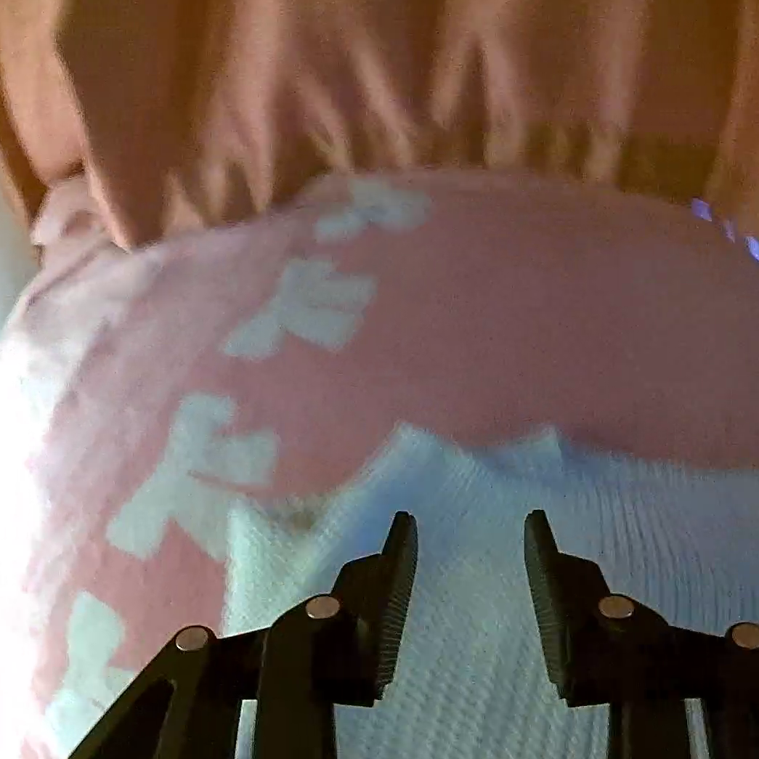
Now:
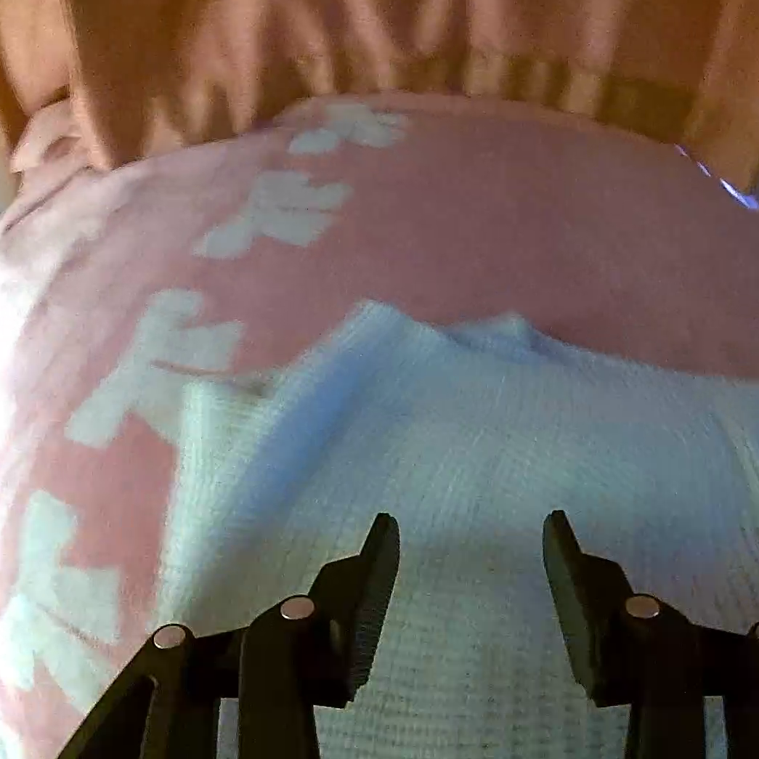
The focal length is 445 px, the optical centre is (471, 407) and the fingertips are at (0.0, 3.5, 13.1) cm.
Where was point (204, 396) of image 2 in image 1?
[245, 518]
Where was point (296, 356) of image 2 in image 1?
[336, 483]
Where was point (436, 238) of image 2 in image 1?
[465, 339]
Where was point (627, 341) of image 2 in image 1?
[660, 440]
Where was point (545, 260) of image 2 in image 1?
[575, 358]
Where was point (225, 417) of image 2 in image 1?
[270, 547]
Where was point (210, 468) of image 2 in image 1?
[259, 601]
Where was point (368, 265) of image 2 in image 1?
[398, 370]
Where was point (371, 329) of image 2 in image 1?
[410, 458]
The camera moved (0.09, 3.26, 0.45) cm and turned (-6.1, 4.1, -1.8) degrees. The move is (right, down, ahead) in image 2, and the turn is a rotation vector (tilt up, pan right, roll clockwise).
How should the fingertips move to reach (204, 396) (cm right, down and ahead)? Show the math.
In image 1: (245, 518)
Lens distortion: too large to triangulate
Estimated depth ≈ 16.7 cm
Right of the camera ≈ -11.5 cm
Down from the camera ≈ -0.5 cm
From the fingertips = (right, down, depth) - fingertips = (-11.5, -0.5, 16.7) - (0.0, 3.5, 13.1) = (-11.5, -4.0, 3.6) cm
Between the fingers? no
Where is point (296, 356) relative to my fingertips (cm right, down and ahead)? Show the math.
In image 1: (336, 483)
Lens distortion: too large to triangulate
Estimated depth ≈ 19.9 cm
Right of the camera ≈ -8.3 cm
Down from the camera ≈ -2.4 cm
From the fingertips = (right, down, depth) - fingertips = (-8.3, -2.4, 19.9) - (0.0, 3.5, 13.1) = (-8.3, -5.9, 6.8) cm
Between the fingers? no
